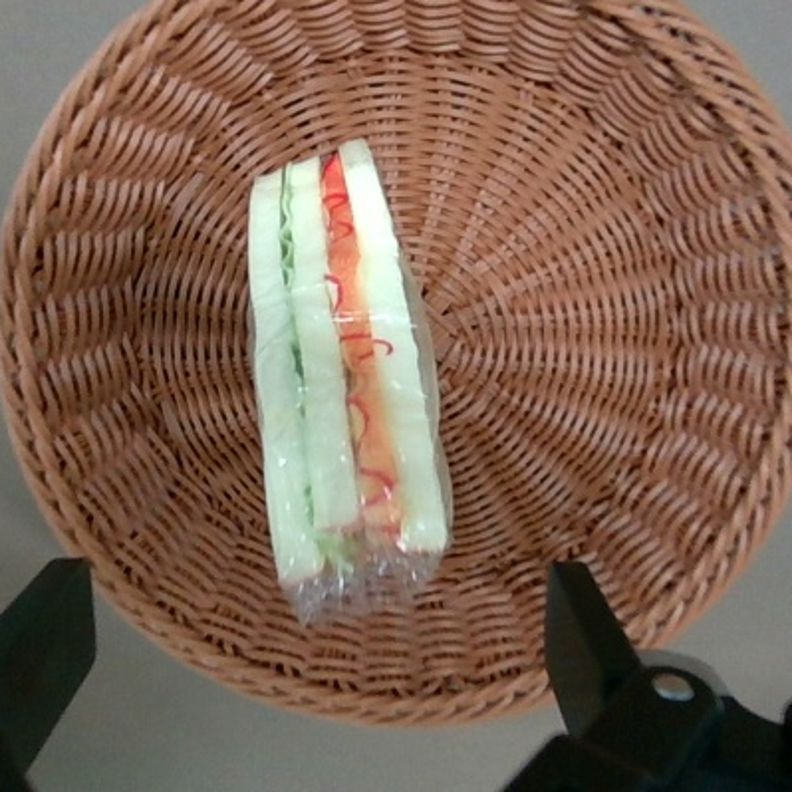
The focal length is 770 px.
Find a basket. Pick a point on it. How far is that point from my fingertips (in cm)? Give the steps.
Where the fingertips would meet: pixel (325, 572), depth ~ 16.3 cm
Basket: pixel (600, 191), depth ~ 29.8 cm
Ahead = object depth - fingertip depth = 29.8 - 16.3 = 13.5 cm
Right of the fingertips ~ 9.7 cm
Down from the fingertips ~ -10.5 cm
Straight-line distance = sqrt(ahead**2 + right**2 + down**2) = sqrt(13.5**2 + 9.7**2 + (-10.5)**2) = 19.7 cm
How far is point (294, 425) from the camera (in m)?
0.223
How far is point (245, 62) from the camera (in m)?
0.280
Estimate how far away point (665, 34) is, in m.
0.247
